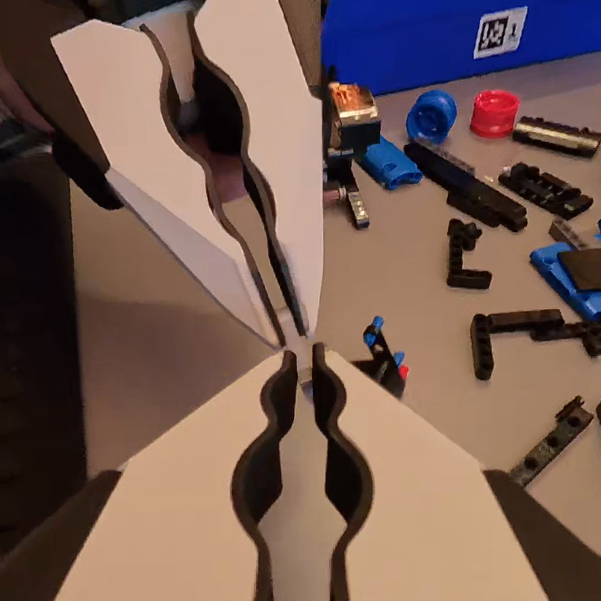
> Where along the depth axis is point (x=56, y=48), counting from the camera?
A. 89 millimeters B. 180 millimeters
B
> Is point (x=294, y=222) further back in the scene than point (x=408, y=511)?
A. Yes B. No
A
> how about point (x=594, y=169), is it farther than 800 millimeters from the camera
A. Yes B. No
B
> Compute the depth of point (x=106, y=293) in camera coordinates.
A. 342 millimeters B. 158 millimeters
A
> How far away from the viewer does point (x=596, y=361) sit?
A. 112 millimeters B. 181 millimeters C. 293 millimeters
C
